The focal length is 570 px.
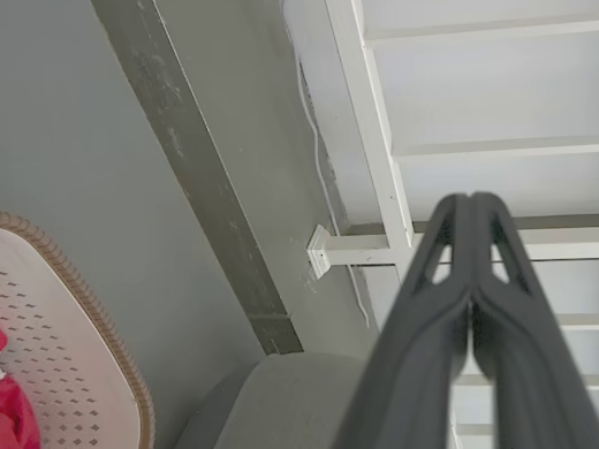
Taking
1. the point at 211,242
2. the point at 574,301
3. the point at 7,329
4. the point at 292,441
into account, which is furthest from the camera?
the point at 574,301

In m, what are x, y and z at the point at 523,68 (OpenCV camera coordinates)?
(0.397, -0.283, 0.945)

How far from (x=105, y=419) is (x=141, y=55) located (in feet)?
1.308

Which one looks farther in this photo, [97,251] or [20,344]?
[97,251]

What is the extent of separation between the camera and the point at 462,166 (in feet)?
3.566

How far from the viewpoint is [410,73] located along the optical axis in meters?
1.026

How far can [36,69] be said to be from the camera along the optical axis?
62.6cm

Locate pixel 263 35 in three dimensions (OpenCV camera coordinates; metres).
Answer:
(-0.055, -0.295, 0.897)

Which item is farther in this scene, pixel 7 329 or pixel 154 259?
pixel 154 259

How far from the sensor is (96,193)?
2.288 ft

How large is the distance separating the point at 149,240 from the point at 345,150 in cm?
48.4

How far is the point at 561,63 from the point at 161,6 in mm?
659

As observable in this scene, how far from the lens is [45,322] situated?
51.3cm

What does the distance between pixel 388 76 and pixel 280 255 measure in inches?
15.52

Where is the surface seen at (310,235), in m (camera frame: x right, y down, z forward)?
(0.022, 0.019, 1.040)

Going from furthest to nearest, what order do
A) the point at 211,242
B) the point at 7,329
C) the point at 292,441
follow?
1. the point at 211,242
2. the point at 292,441
3. the point at 7,329

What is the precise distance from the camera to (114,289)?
28.24 inches

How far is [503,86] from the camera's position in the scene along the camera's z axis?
38.53 inches

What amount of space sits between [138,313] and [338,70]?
0.543m

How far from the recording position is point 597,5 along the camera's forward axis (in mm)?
831

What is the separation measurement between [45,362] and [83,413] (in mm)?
59

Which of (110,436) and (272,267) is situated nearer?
(110,436)

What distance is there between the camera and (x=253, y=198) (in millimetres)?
856
